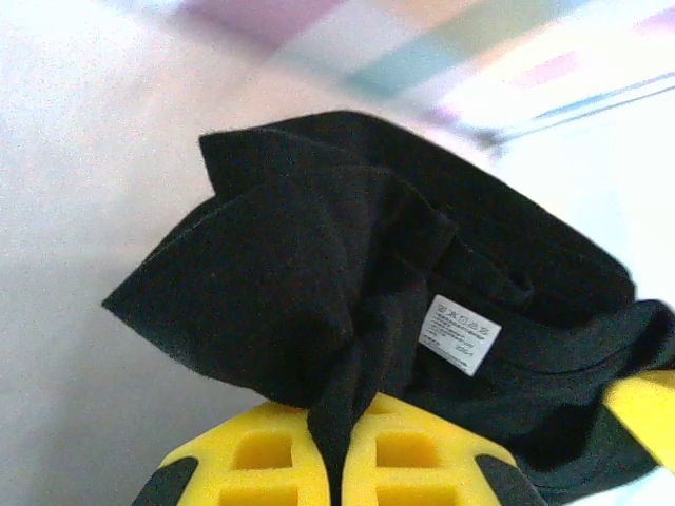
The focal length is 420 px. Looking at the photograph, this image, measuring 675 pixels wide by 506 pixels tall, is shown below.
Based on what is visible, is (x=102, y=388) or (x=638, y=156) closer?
(x=102, y=388)

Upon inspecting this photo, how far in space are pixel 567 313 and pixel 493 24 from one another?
280 millimetres

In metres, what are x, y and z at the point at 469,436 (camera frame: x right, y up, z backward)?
(0.023, -0.030, -0.068)

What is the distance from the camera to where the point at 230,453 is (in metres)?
0.064

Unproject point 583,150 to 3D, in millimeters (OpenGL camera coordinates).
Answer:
(401, 166, -652)

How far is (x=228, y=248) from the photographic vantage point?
0.231 ft

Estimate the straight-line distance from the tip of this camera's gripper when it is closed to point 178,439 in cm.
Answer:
15.7

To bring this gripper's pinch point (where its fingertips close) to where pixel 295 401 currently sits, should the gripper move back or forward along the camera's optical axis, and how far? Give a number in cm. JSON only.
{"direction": "back", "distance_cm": 1.8}

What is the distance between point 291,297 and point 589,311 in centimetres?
14.3

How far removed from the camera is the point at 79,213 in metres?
0.194

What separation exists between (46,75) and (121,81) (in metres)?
0.036

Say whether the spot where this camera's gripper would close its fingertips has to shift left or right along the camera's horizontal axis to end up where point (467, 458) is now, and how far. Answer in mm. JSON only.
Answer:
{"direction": "right", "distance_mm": 20}

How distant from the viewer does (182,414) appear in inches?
8.57

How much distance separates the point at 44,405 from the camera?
17.2cm

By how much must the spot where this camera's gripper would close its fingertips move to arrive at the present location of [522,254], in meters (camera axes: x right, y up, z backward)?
(0.073, 0.035, -0.067)

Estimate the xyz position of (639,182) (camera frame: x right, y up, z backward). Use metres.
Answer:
(0.460, 0.107, -0.612)

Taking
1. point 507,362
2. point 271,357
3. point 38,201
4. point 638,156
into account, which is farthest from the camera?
point 638,156

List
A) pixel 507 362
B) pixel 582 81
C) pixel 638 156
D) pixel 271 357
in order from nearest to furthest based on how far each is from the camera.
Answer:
pixel 271 357 < pixel 507 362 < pixel 582 81 < pixel 638 156

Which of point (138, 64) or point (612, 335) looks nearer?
point (612, 335)

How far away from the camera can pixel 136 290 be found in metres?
0.069

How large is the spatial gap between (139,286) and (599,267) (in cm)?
16.2

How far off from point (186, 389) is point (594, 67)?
548 mm

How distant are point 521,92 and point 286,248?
546mm

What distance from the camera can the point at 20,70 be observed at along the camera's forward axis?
0.184 m

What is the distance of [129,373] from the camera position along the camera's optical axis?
20.0 centimetres

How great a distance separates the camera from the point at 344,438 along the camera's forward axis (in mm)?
67

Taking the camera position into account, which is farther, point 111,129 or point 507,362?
point 111,129
